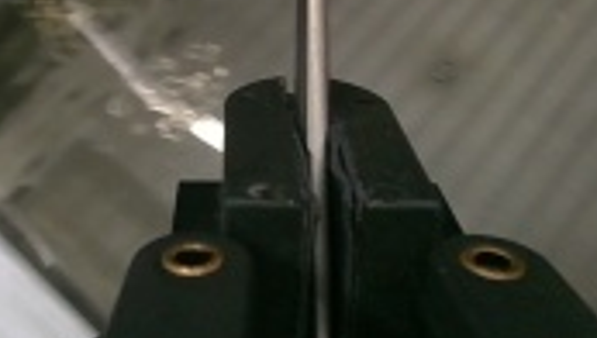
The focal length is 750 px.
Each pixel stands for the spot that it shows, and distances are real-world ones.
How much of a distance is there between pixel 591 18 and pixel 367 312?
20.9 centimetres

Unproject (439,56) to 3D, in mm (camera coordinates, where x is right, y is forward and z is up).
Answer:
(45, 248, 37)

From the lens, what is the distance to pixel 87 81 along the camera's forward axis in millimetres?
238

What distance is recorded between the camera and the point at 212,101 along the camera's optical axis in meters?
0.24

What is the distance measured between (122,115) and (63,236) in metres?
0.04

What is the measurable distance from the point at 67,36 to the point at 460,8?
13.1 centimetres

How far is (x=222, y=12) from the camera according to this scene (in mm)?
250

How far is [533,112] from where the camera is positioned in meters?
0.24

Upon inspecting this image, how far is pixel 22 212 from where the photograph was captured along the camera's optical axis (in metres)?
0.22

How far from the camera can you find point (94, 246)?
222 mm

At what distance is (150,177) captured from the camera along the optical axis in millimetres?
229

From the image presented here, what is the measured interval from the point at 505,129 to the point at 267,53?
0.08 metres

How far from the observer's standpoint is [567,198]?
23.3 cm

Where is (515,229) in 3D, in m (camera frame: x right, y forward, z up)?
(0.062, 0.229, -0.017)

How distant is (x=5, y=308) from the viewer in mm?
214

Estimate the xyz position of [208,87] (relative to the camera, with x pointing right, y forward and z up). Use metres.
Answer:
(-0.029, 0.241, 0.026)

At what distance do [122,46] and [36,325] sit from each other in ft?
0.30
